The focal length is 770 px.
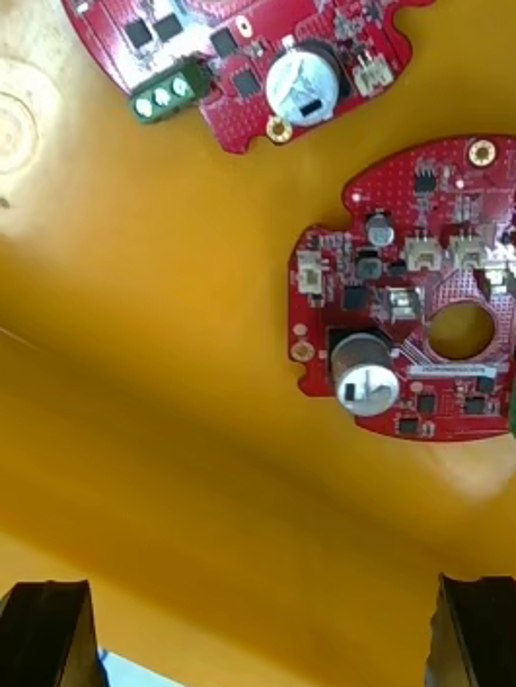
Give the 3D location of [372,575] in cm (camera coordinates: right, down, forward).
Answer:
(3.2, 6.3, 21.9)

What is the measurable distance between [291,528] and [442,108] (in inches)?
4.67

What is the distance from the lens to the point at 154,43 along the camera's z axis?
6.93 inches

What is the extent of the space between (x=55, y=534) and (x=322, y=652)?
0.068 m

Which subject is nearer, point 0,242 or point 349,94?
point 349,94

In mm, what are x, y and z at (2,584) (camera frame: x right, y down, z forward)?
(-54, 51, 171)

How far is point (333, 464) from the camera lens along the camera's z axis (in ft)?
0.753

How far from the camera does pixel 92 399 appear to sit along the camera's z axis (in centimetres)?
20.9

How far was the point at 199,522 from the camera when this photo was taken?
0.648ft

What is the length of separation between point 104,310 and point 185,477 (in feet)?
0.162

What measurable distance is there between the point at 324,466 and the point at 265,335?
45 mm

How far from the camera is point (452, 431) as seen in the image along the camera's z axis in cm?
22.3

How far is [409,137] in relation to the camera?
0.189 metres

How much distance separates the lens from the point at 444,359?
21.1 cm

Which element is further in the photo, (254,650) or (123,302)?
(123,302)

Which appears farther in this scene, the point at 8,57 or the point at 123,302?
the point at 123,302

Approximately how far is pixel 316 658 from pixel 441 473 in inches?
2.79

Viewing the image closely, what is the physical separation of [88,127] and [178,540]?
10.3 cm

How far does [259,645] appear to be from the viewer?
0.179 metres

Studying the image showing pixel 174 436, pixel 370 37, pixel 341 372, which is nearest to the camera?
pixel 370 37

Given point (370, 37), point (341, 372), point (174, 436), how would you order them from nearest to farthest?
point (370, 37)
point (341, 372)
point (174, 436)

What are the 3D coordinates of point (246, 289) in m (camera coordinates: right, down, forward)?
(-0.003, -0.015, 0.207)

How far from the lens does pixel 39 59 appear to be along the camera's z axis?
0.181m
